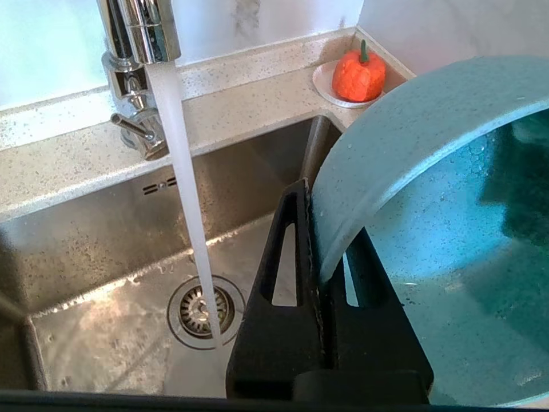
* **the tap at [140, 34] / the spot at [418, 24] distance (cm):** 45.6
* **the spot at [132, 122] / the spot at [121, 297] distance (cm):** 32.3
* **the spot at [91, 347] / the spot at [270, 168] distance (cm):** 36.2
